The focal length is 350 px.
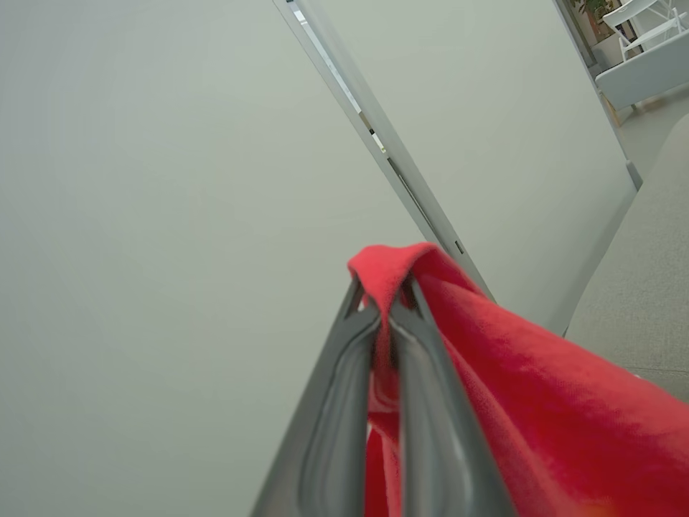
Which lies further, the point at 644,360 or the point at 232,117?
the point at 232,117

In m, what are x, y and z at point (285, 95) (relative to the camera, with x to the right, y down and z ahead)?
(-0.107, -0.300, 0.658)

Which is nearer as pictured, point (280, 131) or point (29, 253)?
point (29, 253)

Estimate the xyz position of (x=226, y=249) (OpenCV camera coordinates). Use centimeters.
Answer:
(-19.1, -1.5, 58.7)

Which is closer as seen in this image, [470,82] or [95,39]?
[95,39]

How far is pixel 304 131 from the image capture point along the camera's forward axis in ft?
2.194

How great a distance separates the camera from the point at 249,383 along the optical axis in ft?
1.901

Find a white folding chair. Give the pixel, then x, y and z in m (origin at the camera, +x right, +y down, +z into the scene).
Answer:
[646, 18], at (2.489, -2.003, 2.596)

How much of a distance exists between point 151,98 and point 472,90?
2.369ft

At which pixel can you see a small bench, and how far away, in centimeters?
[660, 68], 196.7 centimeters

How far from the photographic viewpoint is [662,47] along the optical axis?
6.200 feet

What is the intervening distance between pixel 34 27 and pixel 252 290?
1.556ft

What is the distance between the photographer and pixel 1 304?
45.2cm

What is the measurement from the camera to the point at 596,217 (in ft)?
3.501

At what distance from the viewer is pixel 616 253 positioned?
0.631 metres

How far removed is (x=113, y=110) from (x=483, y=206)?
0.761 m

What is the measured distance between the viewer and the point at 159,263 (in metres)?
0.540

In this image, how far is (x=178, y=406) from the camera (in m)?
0.532

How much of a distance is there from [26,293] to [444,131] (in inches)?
32.31
